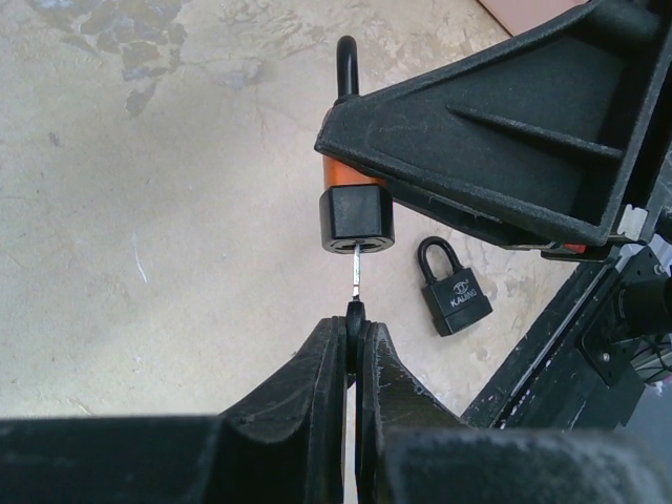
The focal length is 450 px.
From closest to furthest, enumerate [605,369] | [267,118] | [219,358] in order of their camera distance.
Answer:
[219,358] < [267,118] < [605,369]

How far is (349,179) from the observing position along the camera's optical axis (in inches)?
5.30

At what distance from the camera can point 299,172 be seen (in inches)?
15.61

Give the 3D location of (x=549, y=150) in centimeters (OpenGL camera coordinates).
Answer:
(6.0, 2.8, -12.2)

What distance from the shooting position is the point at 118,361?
1.030ft

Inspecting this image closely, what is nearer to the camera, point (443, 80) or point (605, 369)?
point (443, 80)

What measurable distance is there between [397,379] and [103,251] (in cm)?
29.2

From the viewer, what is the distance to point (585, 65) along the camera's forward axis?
0.123 m

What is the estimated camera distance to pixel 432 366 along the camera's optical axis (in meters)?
0.404

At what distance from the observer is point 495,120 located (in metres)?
0.122

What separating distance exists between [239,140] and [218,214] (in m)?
0.068

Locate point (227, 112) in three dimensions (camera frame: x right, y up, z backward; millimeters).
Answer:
(-89, 115, -384)

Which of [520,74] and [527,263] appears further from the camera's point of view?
[527,263]

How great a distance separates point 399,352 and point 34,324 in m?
0.266

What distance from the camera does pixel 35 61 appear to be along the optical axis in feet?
1.107

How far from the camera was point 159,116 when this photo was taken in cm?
36.1

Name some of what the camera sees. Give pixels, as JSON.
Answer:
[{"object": "small key", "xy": [358, 273]}]

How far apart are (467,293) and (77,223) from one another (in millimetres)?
312
